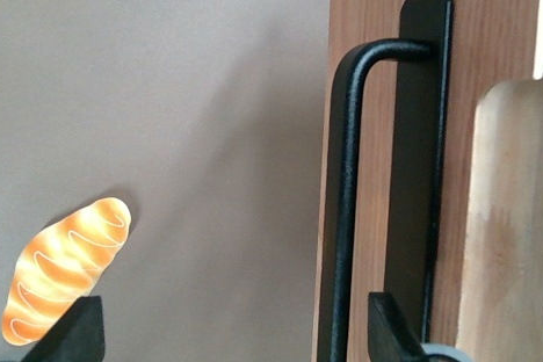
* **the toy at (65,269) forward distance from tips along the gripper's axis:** 0.182 m
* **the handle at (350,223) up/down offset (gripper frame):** up 0.026 m
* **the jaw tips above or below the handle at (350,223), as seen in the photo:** below
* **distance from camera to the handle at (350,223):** 0.149 m
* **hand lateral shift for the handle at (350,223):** right 0.040 m
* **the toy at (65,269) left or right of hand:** left
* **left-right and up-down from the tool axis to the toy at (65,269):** left 0.146 m / down 0.085 m
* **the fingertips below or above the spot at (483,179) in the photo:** below
